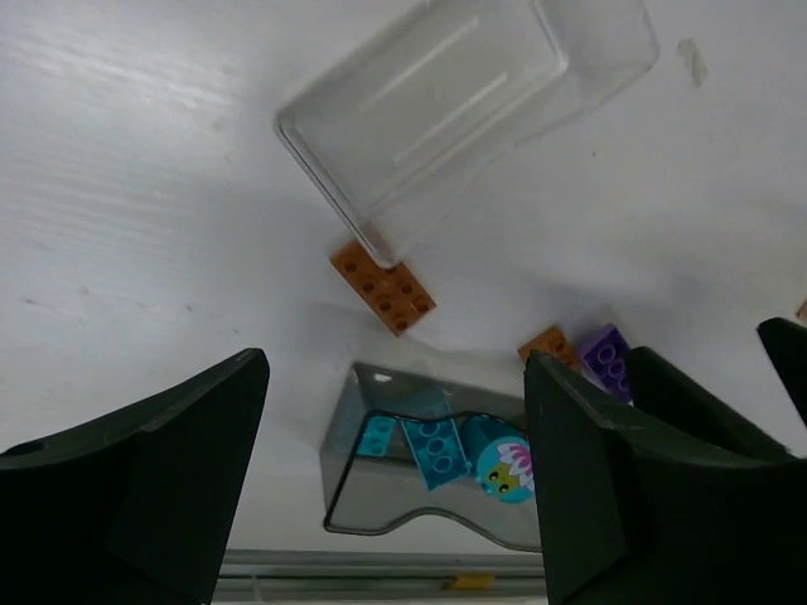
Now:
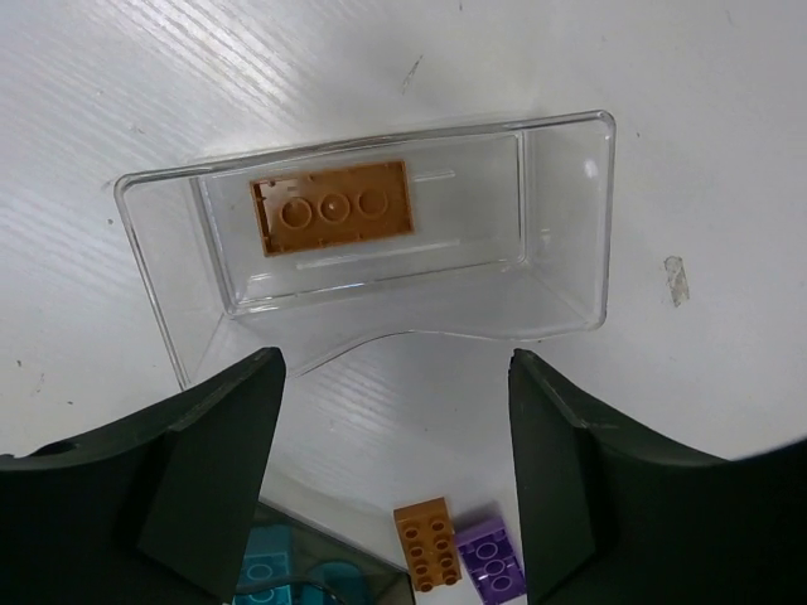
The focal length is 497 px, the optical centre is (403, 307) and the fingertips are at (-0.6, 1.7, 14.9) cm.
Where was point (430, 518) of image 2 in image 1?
[550, 342]
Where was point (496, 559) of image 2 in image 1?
[617, 361]
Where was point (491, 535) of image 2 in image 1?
[606, 338]
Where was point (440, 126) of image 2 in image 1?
out of view
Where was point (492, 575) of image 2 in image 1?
[617, 376]
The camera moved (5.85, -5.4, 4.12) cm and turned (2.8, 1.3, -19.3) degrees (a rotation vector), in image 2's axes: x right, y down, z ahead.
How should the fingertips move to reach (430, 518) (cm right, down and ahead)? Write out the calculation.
Same point in image 1: (550, 342)
Lens distortion: small
Without the rotation = (550, 342) rotated by (-2.8, -1.3, 19.3) degrees = (515, 411)
Shift in y = 411 - 518 = -107 px
Pixels from centre = 411 - 307 = 104 px
Depth = (focal length * move down - pixels from centre * move ahead) / shift = (497 * (-5.4) - 104 * 4.12) / (-107) = (-2683.8 - 428.48) / (-107) = -3112.28 / (-107) = 29.1 cm
Right of the camera = (x - centre x) * depth / focal length = (430 - 403) * 29.1 / 497 = 1.6 cm
Down from the camera = (y - centre y) * depth / focal length = (518 - 307) * 29.1 / 497 = 12.4 cm
From the fingertips = (right, down, depth) - fingertips = (1.6, 12.4, 29.1) - (-0.6, 1.7, 14.9) = (2.2, 10.7, 14.2) cm
Is that point where the fingertips would close? no
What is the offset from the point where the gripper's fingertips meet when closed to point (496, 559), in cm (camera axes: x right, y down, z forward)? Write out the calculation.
Same point in image 1: (617, 361)
Lens distortion: small
Without the rotation = (617, 361) rotated by (-2.8, -1.3, 19.3) degrees = (572, 451)
Shift in y = 451 - 559 = -108 px
Pixels from centre = 451 - 307 = 144 px
Depth = (focal length * move down - pixels from centre * move ahead) / shift = (497 * (-5.4) - 144 * 4.12) / (-108) = (-2683.8 - 593.28) / (-108) = -3277.08 / (-108) = 30.3 cm
Right of the camera: about 5.8 cm
Down from the camera: about 15.6 cm
From the fingertips = (right, down, depth) - fingertips = (5.8, 15.6, 30.3) - (-0.6, 1.7, 14.9) = (6.4, 13.9, 15.4) cm
Is that point where the fingertips would close? no
